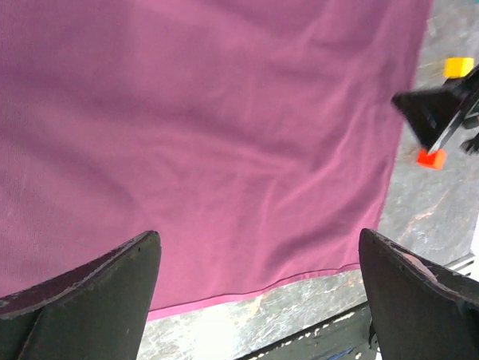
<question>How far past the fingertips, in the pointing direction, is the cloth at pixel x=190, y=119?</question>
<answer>4.9 in.</answer>
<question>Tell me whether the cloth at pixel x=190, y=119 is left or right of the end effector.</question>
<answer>Left.</answer>
